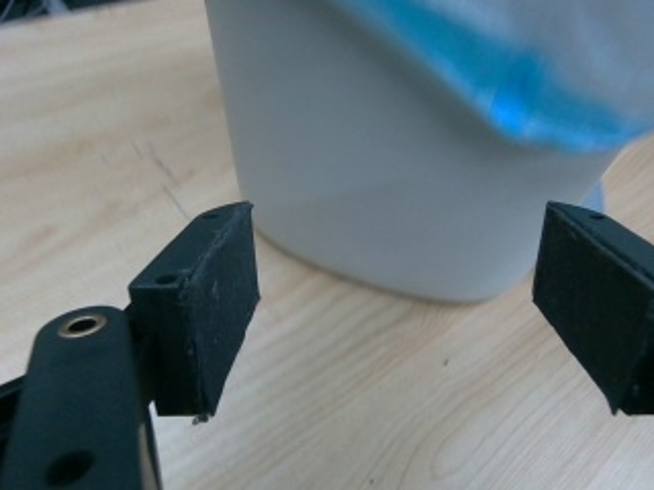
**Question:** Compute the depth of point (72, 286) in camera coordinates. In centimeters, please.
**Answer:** 24.2

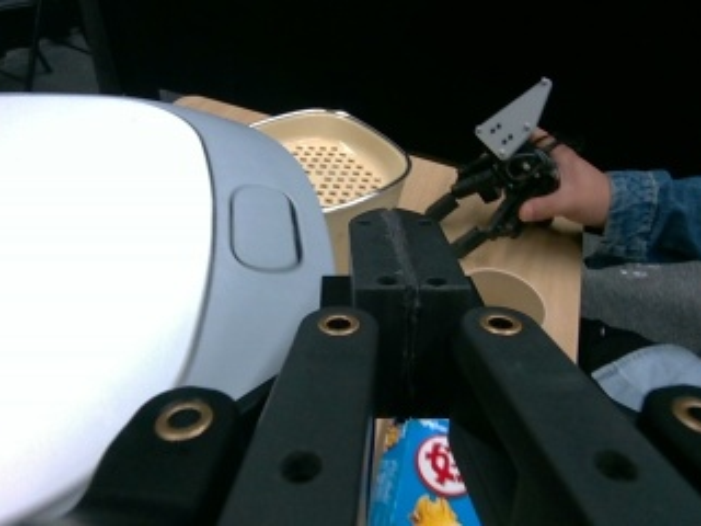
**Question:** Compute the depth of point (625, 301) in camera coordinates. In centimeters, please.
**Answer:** 144.8

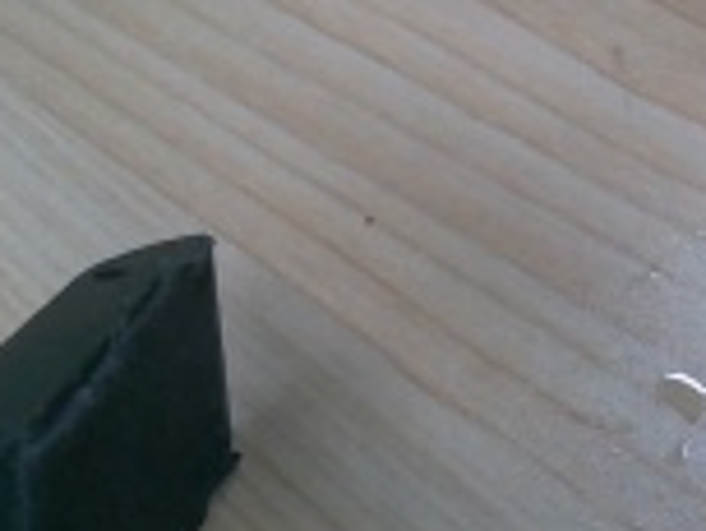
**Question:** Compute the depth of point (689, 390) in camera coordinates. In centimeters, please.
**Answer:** 10.2

